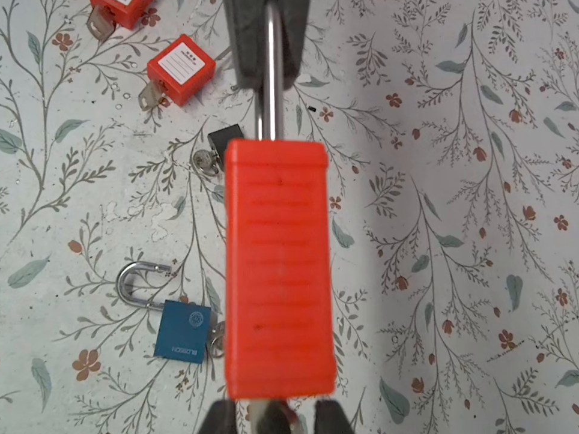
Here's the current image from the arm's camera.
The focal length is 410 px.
Hauling the red padlock located at (278, 268) over to the blue padlock located at (184, 331), which side of the red padlock located at (278, 268) is the trailing side, right or left?
right
Would the blue padlock located at (184, 331) be cut away before the middle if you cropped the photo bit by bit from its right side?
no
A laser rangefinder at the camera fires one pulse that strikes both the blue padlock located at (184, 331) and the red padlock located at (278, 268). Does the reflection off the blue padlock located at (184, 331) come back later?
yes
For a time-of-flight sensor at the lens, would the red padlock located at (278, 268) or the blue padlock located at (184, 331) return its echo earlier? Answer the red padlock located at (278, 268) or the blue padlock located at (184, 331).
the red padlock
